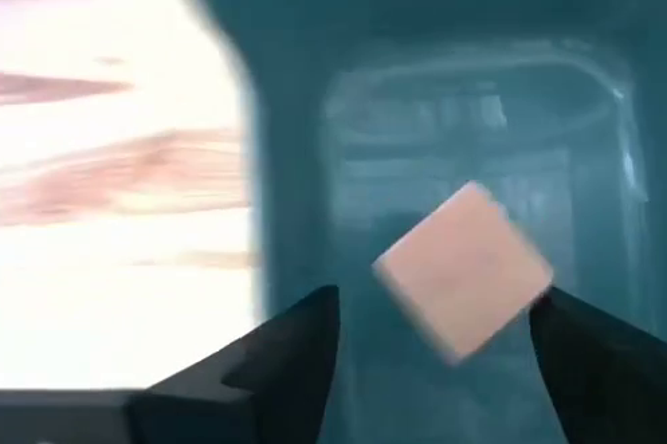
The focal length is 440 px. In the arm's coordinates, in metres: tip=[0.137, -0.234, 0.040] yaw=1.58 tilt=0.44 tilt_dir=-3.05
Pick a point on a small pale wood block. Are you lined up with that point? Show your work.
Small pale wood block: pixel (463, 270)
Spot straight below the gripper: (437, 305)
Error right in the image ≈ 0.005 m
Error up in the image ≈ 0.009 m
Image right, in the arm's axes = (cos(yaw), sin(yaw)) = (cos(1.58), sin(1.58)) = (-0.009, 1.000)
Image up, in the arm's axes = (-sin(yaw), cos(yaw)) = (-1.000, -0.009)
Move = error right · image right + error up · image up = 0.005 · (-0.009, 1.000) + 0.009 · (-1.000, -0.009) = (-0.009, 0.005) m
Target = tip + move = (0.137, -0.234) + (-0.009, 0.005) = (0.128, -0.229) m
Distance to move = √((-0.009)² + 0.005²) = 0.010 m
Lined up (within 0.02 m)? 0.010 < 0.02, so yes
